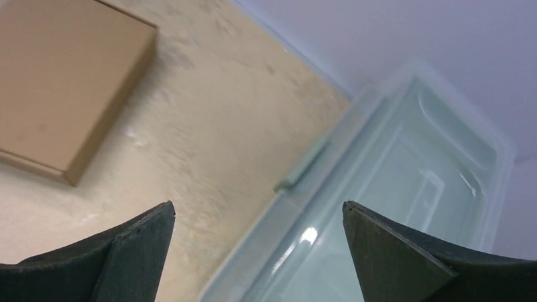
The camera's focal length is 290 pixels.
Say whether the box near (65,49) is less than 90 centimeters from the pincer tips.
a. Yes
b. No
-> a
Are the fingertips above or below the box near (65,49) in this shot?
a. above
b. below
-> b
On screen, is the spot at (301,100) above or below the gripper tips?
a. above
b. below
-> a
